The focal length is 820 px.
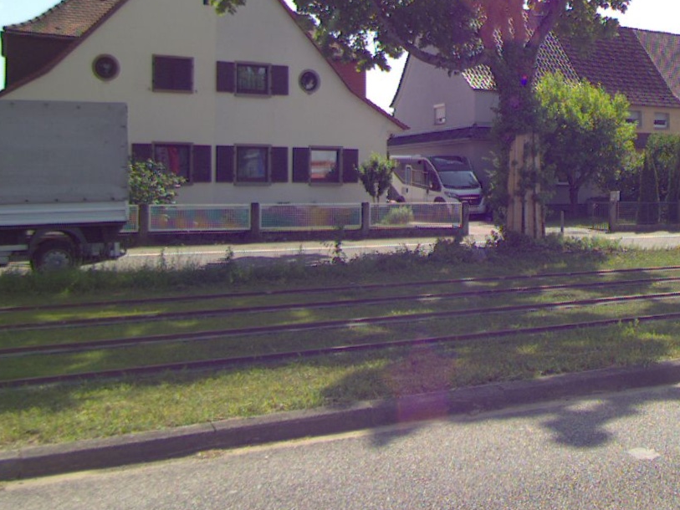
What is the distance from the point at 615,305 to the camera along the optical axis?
990 cm

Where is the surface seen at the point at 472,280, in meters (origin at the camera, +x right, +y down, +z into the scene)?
(2.05, 0.39, 12.62)

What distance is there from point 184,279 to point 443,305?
465 cm

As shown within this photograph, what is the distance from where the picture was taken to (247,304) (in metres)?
10.6

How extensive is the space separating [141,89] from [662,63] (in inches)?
1140

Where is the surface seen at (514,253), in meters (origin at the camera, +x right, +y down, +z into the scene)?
(3.30, 0.00, 15.33)

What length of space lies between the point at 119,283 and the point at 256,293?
2211 millimetres

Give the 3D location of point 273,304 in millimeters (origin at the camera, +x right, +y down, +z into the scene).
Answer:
(-771, 576, 10724)

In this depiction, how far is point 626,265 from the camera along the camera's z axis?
14.3m

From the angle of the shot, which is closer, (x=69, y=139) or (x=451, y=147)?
(x=69, y=139)

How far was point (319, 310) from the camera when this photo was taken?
10034 mm

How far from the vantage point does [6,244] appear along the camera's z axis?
14216 millimetres

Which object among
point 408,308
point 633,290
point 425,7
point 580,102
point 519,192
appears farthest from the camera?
point 580,102

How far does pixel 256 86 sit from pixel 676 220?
15.8 metres

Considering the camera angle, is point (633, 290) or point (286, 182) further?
point (286, 182)

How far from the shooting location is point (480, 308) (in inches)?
383

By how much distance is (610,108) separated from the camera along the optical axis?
33.2 metres

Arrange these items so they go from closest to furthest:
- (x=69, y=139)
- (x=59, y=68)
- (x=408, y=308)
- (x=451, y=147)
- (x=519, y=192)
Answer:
(x=408, y=308) < (x=69, y=139) < (x=519, y=192) < (x=59, y=68) < (x=451, y=147)

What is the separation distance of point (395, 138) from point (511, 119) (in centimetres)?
2648

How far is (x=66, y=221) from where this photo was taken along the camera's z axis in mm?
14135

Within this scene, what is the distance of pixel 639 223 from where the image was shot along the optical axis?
27.8 m

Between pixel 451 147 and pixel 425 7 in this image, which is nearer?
pixel 425 7

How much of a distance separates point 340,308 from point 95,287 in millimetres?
3966
